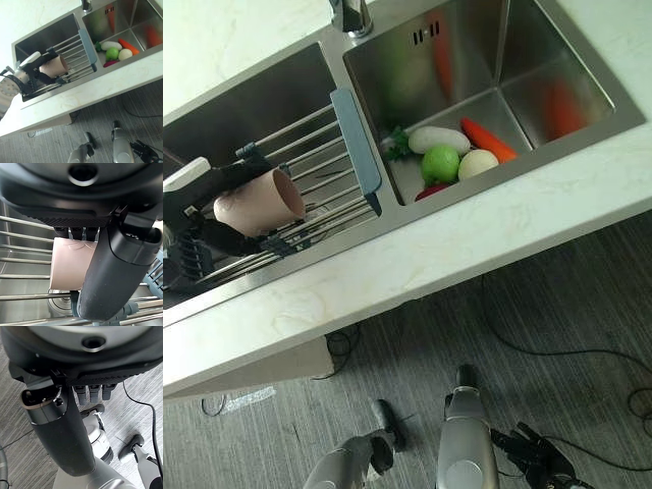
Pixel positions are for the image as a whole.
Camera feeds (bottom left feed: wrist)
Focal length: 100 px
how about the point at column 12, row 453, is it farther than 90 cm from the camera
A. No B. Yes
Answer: A.
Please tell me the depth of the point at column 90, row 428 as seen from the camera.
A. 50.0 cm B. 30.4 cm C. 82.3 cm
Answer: B.
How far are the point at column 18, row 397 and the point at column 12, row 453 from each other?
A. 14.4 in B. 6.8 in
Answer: A.
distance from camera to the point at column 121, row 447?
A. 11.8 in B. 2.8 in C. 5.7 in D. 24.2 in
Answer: D.
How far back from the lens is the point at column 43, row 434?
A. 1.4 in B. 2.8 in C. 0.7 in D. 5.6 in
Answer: B.
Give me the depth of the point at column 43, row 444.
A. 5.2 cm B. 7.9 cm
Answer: B.
